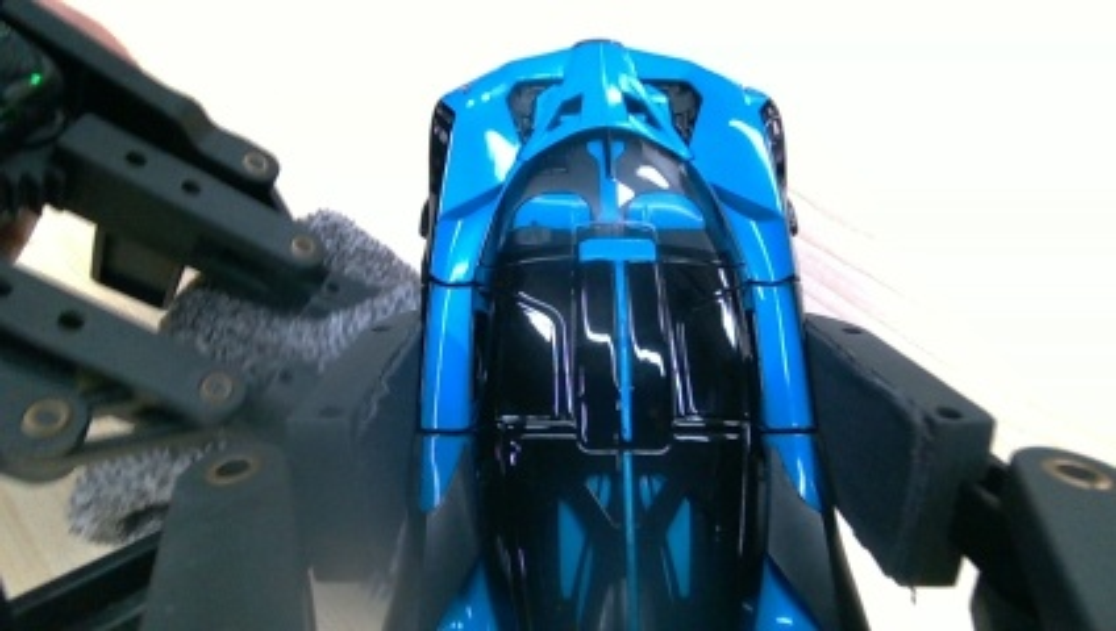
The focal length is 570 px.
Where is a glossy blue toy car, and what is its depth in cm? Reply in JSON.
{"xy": [617, 458], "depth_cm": 7.8}
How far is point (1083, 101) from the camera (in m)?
0.217
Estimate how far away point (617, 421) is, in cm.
7.9
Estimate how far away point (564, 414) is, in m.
0.079
